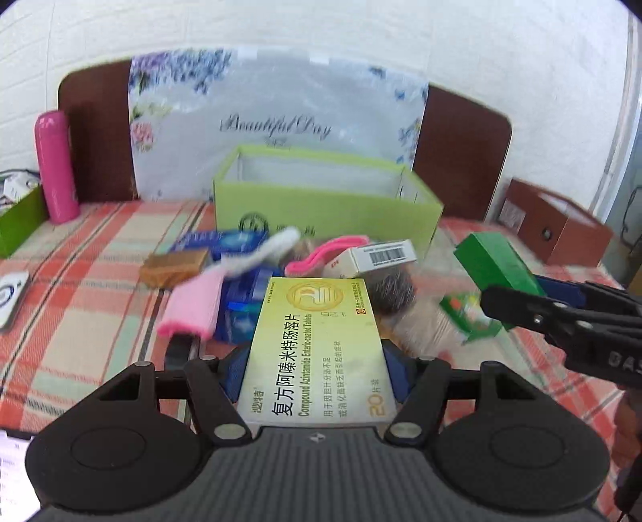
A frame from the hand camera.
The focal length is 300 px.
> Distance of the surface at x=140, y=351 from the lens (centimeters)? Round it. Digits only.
23
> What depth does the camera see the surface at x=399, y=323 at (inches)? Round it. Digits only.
10
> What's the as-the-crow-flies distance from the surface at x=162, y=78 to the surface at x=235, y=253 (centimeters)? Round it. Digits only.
32
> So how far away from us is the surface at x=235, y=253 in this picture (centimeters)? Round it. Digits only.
29
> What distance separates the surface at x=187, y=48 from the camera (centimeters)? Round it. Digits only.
33
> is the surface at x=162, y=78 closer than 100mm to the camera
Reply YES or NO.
NO.
